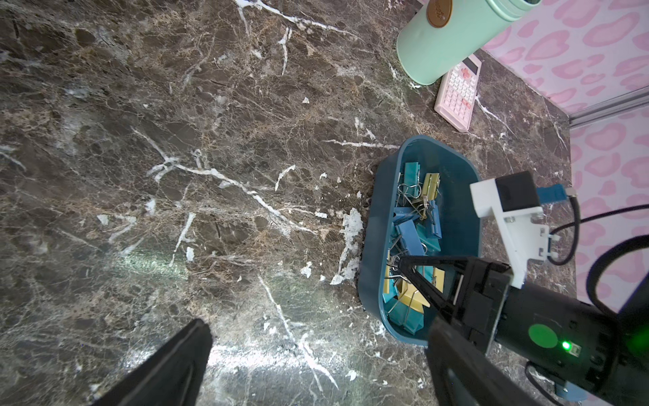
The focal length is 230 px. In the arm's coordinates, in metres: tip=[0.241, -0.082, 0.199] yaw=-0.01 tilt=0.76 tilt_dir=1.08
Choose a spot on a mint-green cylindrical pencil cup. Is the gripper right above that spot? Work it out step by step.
Mint-green cylindrical pencil cup: at (451, 27)
Going straight down, the gripper lands at: (252, 279)
Offset right in the picture ≈ 0.241 m
Offset up in the picture ≈ 0.318 m
Picture right, in the arm's axes = (cos(yaw), sin(yaw)) = (cos(-0.01), sin(-0.01)) = (1.000, -0.010)
Picture up, in the arm's axes = (-sin(yaw), cos(yaw)) = (0.010, 1.000)
Move = offset right * picture right + offset up * picture up = 0.241 * (1.000, -0.010) + 0.318 * (0.010, 1.000) = (0.244, 0.316) m
New position = tip + move = (0.241, -0.082) + (0.244, 0.316) = (0.485, 0.234) m
Length of the move = sqrt(0.244^2 + 0.316^2) = 0.399 m
Lined up (within 0.02 m)? 0.399 >= 0.02, so no
